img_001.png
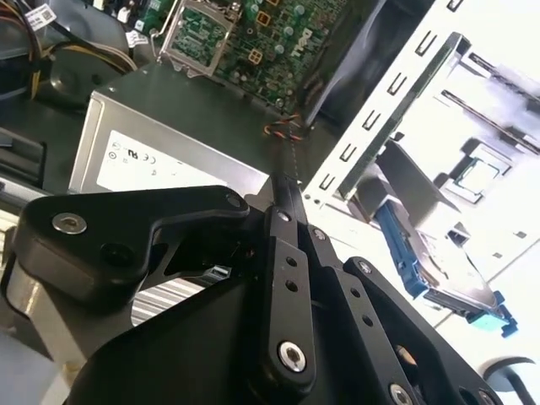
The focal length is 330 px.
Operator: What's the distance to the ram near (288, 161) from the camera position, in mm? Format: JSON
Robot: {"answer_mm": 257}
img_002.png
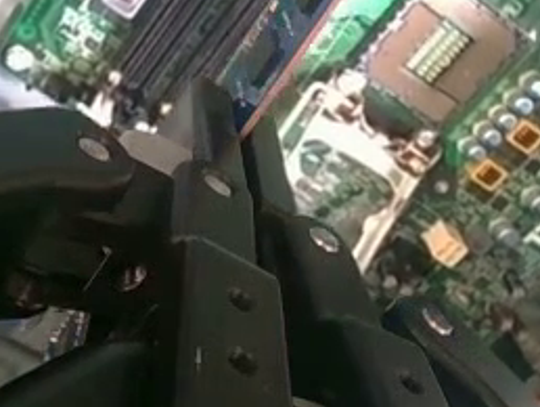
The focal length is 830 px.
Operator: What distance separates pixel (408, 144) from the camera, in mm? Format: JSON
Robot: {"answer_mm": 289}
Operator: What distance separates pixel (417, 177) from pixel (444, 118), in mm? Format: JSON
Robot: {"answer_mm": 23}
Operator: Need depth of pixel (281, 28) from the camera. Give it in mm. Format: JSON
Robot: {"answer_mm": 156}
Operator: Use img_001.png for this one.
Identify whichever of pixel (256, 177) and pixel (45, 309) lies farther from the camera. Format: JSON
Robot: {"answer": "pixel (256, 177)"}
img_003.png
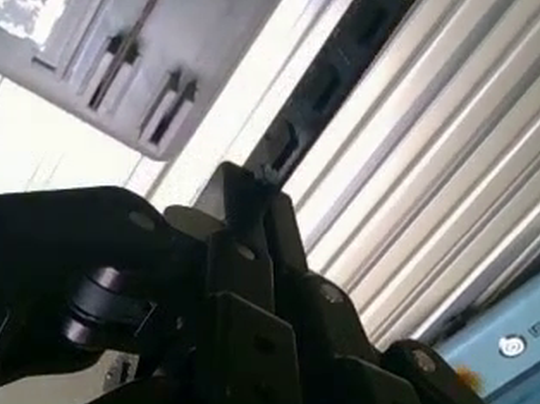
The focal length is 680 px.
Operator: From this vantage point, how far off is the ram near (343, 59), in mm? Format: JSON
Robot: {"answer_mm": 143}
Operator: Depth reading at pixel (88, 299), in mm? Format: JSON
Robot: {"answer_mm": 102}
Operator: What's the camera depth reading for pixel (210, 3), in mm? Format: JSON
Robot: {"answer_mm": 342}
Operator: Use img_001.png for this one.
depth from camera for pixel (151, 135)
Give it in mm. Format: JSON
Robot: {"answer_mm": 207}
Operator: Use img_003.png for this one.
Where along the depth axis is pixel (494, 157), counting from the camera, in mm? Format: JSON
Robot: {"answer_mm": 401}
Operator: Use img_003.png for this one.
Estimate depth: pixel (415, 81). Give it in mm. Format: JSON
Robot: {"answer_mm": 377}
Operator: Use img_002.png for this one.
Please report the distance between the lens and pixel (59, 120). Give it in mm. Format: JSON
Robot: {"answer_mm": 112}
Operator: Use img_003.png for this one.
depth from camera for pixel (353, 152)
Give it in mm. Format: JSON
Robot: {"answer_mm": 393}
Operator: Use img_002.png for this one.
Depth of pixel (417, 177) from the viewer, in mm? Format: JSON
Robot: {"answer_mm": 295}
